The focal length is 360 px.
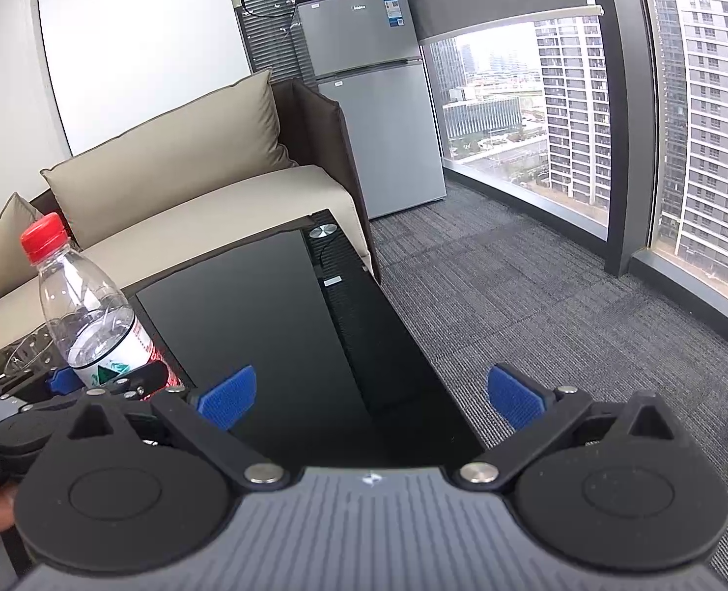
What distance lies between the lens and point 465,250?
1239 millimetres

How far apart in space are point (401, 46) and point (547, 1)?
77.9cm

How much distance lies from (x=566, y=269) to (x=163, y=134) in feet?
4.636

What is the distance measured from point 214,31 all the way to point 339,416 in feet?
5.258

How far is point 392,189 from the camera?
1.576m

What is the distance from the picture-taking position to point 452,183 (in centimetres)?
179.2

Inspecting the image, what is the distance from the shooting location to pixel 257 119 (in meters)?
1.103

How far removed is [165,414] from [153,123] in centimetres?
134.5

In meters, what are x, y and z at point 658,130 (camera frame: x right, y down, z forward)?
(0.757, -0.415, 0.627)

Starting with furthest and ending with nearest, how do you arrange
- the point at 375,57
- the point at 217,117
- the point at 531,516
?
the point at 375,57 → the point at 217,117 → the point at 531,516

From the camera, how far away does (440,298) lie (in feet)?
3.462

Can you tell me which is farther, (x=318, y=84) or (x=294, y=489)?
(x=318, y=84)

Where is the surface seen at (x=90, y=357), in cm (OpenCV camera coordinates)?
(-17.4, 4.1, 18.1)

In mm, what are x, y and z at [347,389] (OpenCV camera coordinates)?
(-12, 68, 254)

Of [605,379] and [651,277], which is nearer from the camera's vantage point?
[605,379]

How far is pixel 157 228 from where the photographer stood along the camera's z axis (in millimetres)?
939

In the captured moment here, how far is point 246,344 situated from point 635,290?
1.032m

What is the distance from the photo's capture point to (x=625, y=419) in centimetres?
6.3

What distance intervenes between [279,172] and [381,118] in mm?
559

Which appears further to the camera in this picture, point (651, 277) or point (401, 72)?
point (401, 72)

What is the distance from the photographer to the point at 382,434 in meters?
0.215

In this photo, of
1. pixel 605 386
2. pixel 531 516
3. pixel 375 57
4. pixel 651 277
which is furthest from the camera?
pixel 375 57

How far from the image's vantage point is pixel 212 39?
1146 mm
